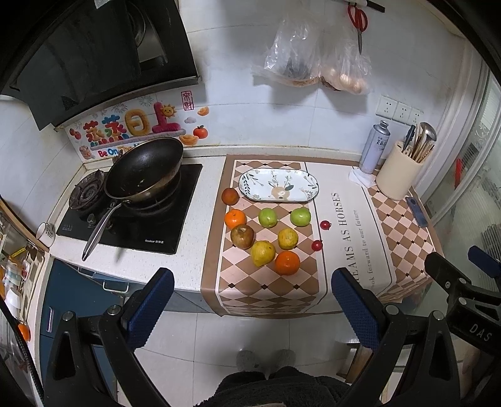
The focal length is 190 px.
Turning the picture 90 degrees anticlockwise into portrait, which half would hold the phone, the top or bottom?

top

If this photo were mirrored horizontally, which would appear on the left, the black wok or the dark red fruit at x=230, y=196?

the dark red fruit

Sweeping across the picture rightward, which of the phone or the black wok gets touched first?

the black wok

